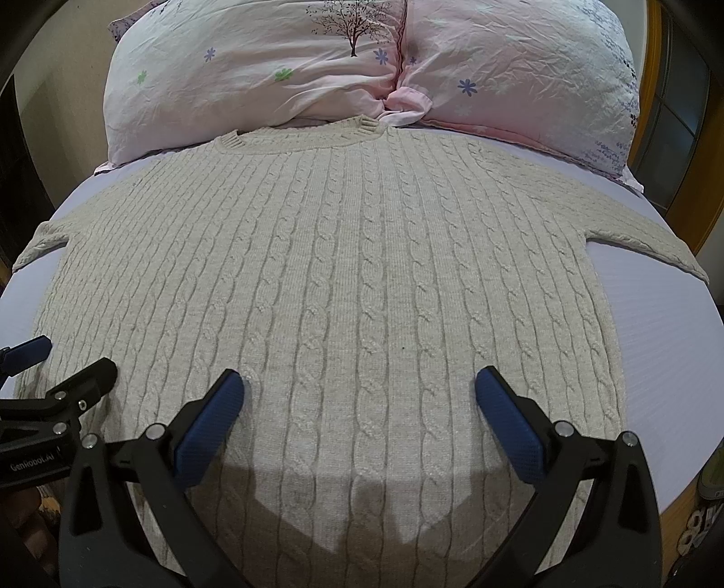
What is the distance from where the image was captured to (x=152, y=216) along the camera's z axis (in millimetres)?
200

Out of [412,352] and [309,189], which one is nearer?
[412,352]

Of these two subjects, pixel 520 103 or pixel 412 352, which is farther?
pixel 520 103

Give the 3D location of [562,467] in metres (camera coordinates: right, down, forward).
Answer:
(0.053, 0.045, 0.048)

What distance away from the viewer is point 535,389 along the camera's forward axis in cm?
11.4

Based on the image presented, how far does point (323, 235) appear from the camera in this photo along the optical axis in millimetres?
175

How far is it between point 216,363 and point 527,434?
134 mm

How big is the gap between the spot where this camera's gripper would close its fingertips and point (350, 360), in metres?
0.01

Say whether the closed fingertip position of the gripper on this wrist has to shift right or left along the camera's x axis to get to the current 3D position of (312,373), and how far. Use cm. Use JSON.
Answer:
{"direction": "left", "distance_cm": 2.2}

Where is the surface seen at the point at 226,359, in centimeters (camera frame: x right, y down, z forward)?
(-6.4, 3.0, 12.3)

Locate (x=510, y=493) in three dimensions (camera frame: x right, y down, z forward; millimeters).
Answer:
(66, 85, 85)

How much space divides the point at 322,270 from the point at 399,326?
0.06 m

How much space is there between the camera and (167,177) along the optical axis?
249mm

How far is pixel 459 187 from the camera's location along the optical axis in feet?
0.71

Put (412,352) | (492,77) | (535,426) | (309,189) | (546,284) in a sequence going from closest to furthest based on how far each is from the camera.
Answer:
1. (535,426)
2. (412,352)
3. (546,284)
4. (309,189)
5. (492,77)

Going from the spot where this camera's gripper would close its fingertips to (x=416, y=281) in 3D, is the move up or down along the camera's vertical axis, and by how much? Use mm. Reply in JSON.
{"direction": "up", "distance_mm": 46}

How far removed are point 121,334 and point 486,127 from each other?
46.8 centimetres

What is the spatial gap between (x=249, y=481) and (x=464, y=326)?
12.6 centimetres

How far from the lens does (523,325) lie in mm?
135

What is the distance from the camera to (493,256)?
0.17 m

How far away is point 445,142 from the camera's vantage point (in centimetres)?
27.1

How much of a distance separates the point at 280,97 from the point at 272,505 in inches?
15.92

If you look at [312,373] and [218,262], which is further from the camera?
[218,262]

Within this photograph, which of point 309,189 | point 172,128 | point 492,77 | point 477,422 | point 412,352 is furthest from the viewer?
point 172,128

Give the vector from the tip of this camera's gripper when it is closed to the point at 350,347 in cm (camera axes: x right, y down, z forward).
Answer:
(-0.5, -1.3, 0.1)

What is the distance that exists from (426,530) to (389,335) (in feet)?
0.30

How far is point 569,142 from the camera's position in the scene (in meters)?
0.29
